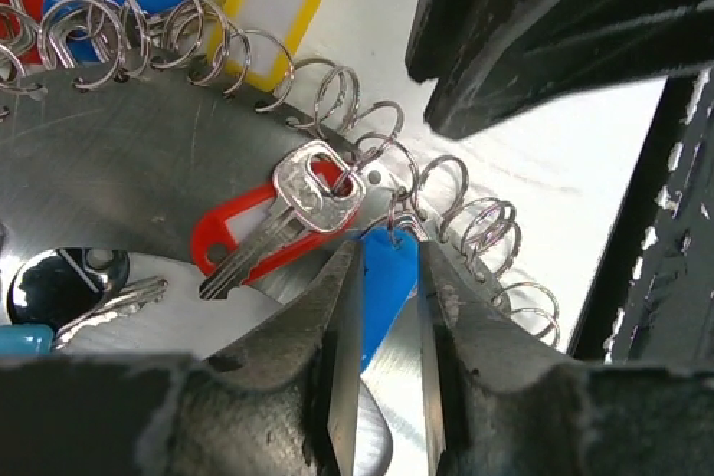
In the image, the blue tag seen at x=9, y=340 is, relative to the red tag seen at x=210, y=232, on the left.
Toward the blue tag seen at x=9, y=340, the red tag seen at x=210, y=232 must move in the image in this vertical direction: down.
